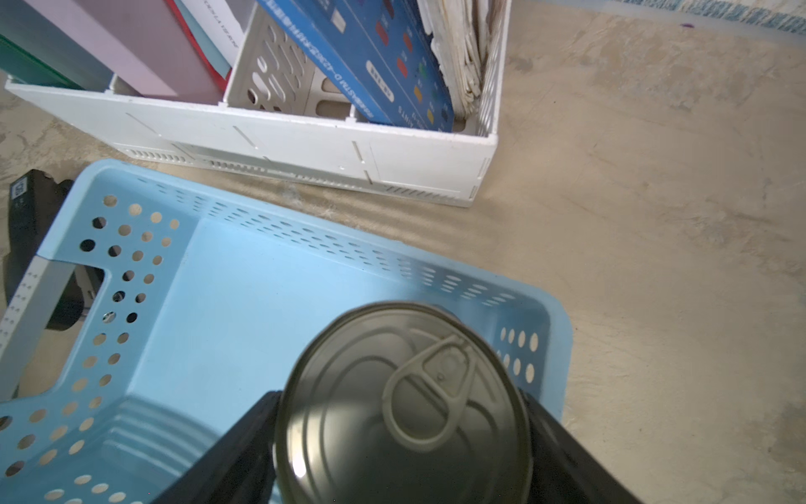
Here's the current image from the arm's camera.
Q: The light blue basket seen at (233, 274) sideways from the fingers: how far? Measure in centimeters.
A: Left by 14.3 centimeters
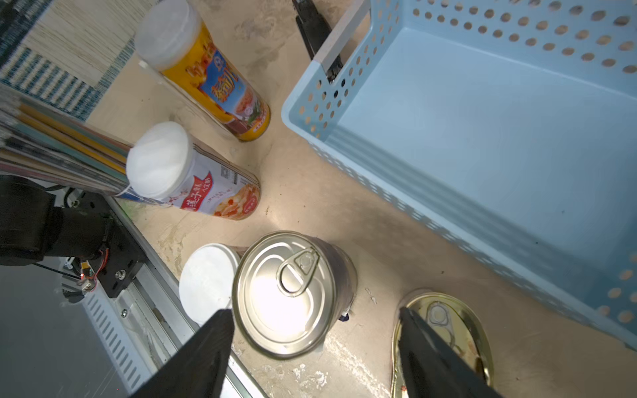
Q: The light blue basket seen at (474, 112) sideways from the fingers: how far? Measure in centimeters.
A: Right by 17.0 centimeters
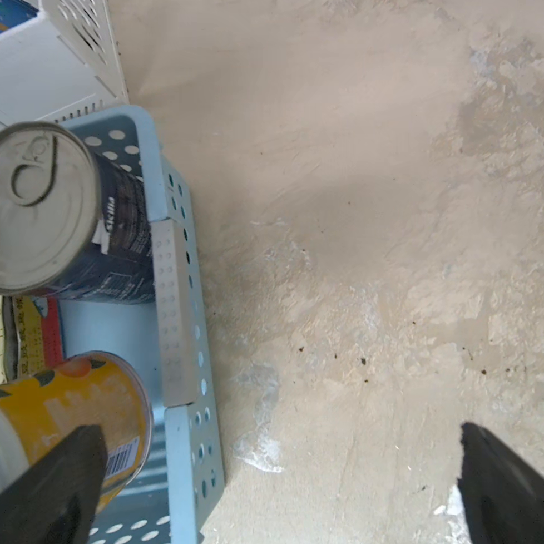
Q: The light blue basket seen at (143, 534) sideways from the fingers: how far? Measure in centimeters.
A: Left by 7.2 centimeters
